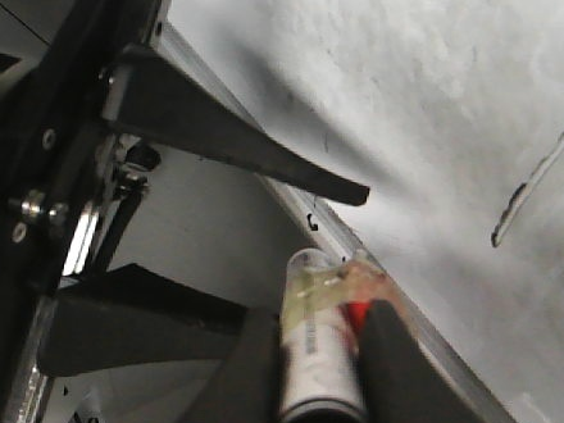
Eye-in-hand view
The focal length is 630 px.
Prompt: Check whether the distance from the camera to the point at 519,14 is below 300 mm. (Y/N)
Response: Y

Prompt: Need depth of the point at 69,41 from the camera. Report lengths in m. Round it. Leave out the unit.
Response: 0.17

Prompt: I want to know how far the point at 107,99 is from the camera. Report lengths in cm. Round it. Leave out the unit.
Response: 16

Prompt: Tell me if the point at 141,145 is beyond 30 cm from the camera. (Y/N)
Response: N

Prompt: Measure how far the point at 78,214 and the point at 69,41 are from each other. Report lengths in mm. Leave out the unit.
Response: 46

